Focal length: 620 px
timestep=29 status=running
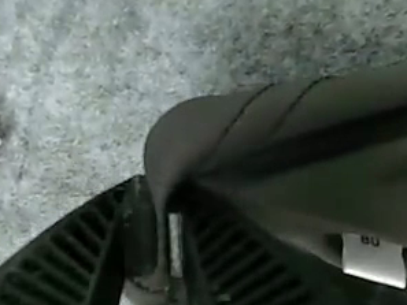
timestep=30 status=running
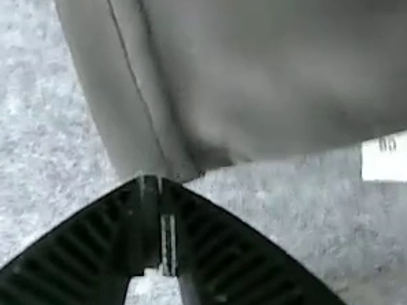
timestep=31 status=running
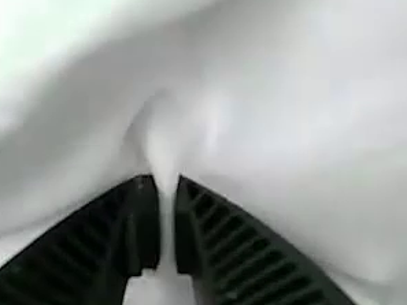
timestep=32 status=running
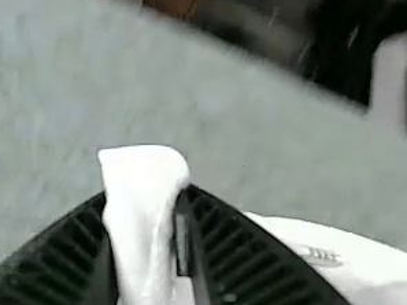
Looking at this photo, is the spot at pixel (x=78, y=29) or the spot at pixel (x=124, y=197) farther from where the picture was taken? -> Probably the spot at pixel (x=78, y=29).
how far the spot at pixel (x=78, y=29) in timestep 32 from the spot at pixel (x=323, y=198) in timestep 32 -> About 0.223 m, straight-line.
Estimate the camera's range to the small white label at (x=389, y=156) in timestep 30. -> About 0.190 m.
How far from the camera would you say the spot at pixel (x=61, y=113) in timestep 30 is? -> That's 0.172 m.
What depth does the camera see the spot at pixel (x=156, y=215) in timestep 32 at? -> The depth is 0.129 m.
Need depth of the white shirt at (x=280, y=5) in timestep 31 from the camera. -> Looks like 0.130 m.
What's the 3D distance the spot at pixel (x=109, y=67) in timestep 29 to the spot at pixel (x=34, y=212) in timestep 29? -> I'd say 0.047 m.
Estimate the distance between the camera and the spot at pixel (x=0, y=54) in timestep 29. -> It's 0.141 m away.
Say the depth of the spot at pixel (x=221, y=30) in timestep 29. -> It's about 0.140 m away.
